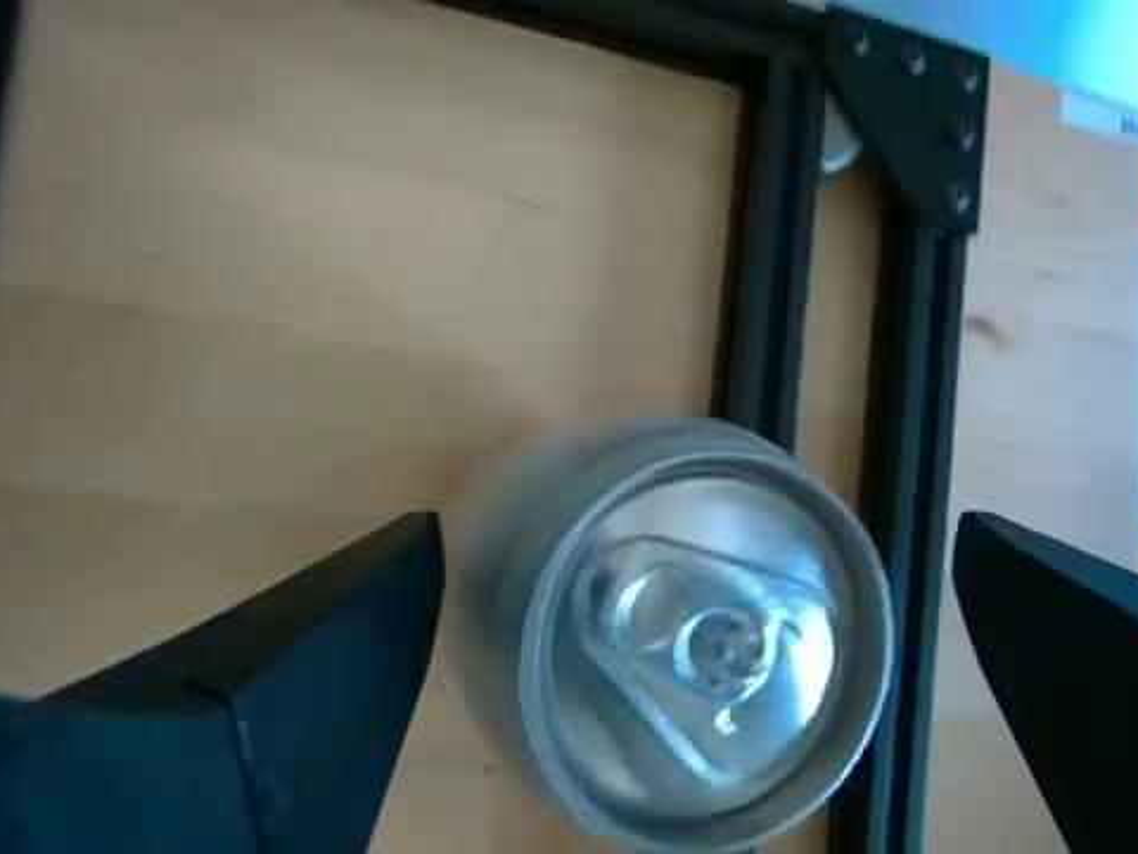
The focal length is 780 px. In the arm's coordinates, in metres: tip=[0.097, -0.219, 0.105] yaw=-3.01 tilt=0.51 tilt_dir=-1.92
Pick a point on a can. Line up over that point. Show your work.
Can: pixel (674, 627)
Going straight down, the gripper lands at: (704, 559)
Gap right in the picture ≈ -0.004 m
Gap up in the picture ≈ -0.010 m
Picture right, in the arm's axes = (cos(yaw), sin(yaw)) = (cos(-3.01), sin(-3.01)) = (-0.991, -0.131)
Picture up, in the arm's axes = (-sin(yaw), cos(yaw)) = (0.131, -0.991)
Move = gap right × picture right + gap up × picture up = -0.004 × (-0.991, -0.131) + (-0.010) × (0.131, -0.991) = (0.003, 0.010) m
Target = tip + move = (0.097, -0.219) + (0.003, 0.010) = (0.100, -0.209) m
Distance to move = √(0.003² + 0.010²) = 0.010 m
Lined up before the move (within 0.02 m)? 0.010 < 0.02, so yes
